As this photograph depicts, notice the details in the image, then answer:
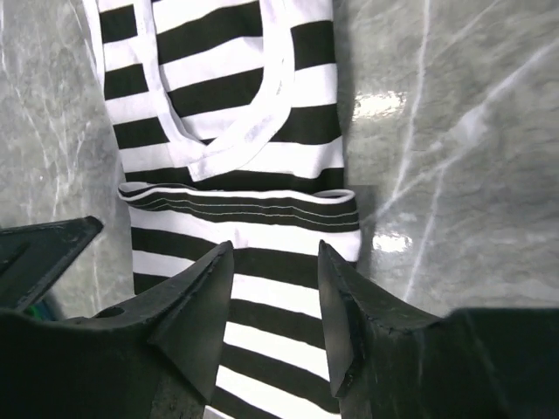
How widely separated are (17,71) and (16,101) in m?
0.03

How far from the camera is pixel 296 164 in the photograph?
0.651 ft

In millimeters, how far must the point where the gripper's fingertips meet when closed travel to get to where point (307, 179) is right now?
60

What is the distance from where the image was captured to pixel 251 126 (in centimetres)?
21.7

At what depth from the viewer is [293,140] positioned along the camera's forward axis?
0.20m

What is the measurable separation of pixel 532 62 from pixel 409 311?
0.433 feet

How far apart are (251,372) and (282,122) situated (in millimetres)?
176

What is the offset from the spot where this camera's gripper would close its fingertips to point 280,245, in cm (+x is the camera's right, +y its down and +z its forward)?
(0.2, 0.5, 6.4)

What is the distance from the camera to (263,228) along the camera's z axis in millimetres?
214

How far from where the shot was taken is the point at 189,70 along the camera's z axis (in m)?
0.23

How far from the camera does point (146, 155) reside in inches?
10.49

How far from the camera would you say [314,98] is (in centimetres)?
18.3

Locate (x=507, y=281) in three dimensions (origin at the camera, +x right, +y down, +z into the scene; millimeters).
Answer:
(111, 37, 171)

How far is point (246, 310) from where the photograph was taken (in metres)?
0.24

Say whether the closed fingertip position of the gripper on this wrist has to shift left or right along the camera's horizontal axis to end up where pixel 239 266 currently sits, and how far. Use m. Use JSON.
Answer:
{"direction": "left", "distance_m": 0.027}

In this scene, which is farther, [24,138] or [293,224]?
[24,138]

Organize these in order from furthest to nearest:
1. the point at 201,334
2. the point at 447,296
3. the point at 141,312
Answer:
the point at 447,296
the point at 201,334
the point at 141,312

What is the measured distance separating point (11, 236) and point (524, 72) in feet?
0.93

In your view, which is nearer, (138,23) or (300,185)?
(300,185)

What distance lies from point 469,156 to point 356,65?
0.240 feet

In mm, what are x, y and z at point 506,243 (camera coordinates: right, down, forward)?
(108, 18, 167)

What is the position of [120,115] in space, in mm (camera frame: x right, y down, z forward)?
(-128, -71, 264)

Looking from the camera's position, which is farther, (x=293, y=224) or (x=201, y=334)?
(x=293, y=224)

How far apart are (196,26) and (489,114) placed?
179mm

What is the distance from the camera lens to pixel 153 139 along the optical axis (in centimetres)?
25.6

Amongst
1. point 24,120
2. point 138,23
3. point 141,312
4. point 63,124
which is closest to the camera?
point 141,312

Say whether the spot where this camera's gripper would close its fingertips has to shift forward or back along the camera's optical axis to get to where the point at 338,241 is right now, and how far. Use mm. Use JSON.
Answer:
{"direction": "forward", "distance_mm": 41}
